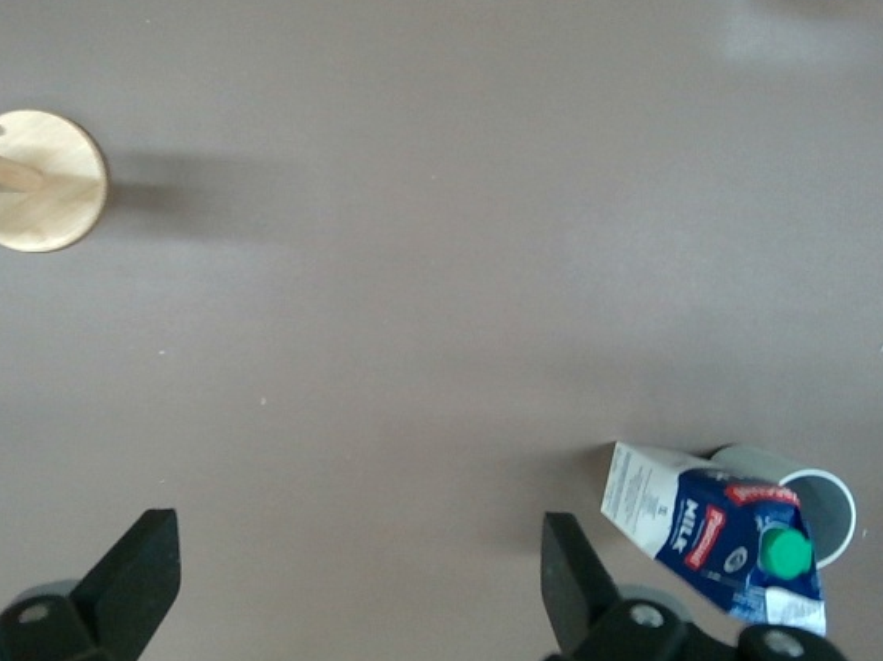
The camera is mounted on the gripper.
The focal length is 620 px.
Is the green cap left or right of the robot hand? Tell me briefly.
Right, judging by the image.
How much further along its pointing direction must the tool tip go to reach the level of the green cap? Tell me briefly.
Approx. 22.7cm.
